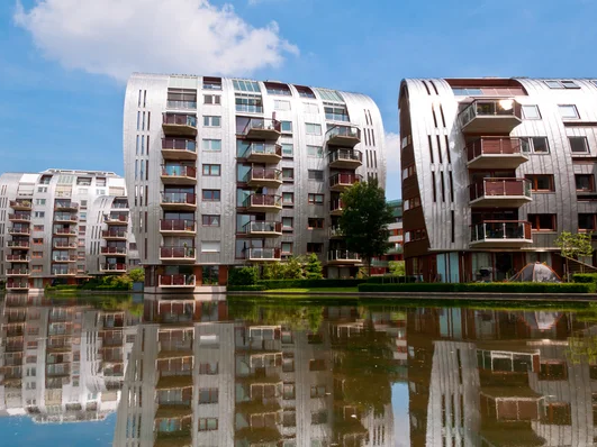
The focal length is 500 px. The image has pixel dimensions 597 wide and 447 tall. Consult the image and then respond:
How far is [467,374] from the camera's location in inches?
309

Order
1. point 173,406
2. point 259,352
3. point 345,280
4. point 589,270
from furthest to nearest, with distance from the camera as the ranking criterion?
point 345,280 > point 589,270 > point 259,352 > point 173,406

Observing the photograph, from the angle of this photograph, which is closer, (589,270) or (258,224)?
(589,270)

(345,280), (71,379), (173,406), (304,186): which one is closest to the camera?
(173,406)

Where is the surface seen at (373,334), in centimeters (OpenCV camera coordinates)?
(197, 290, 1307)

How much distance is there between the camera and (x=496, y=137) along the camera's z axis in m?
39.2

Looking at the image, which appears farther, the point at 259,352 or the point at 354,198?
the point at 354,198

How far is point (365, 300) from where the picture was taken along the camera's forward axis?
31.7 meters

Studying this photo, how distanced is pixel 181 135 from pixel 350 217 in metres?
20.7

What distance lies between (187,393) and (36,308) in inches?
1145

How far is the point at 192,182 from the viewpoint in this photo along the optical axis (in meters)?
52.5

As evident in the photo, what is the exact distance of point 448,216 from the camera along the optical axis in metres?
40.2

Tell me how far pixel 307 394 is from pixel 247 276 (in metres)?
43.1

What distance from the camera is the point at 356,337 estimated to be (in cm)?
1243

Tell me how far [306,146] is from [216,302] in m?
27.7

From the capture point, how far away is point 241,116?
55.1 metres

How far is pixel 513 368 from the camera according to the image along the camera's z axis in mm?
8253

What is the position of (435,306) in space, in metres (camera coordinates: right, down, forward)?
(6.91, 4.17, 25.27)

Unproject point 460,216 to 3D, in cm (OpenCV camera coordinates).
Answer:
(1297, -59, 4023)

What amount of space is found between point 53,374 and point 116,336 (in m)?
5.29

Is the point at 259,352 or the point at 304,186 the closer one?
the point at 259,352

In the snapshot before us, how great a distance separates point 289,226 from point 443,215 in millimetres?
20117

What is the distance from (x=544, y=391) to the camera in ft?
22.3
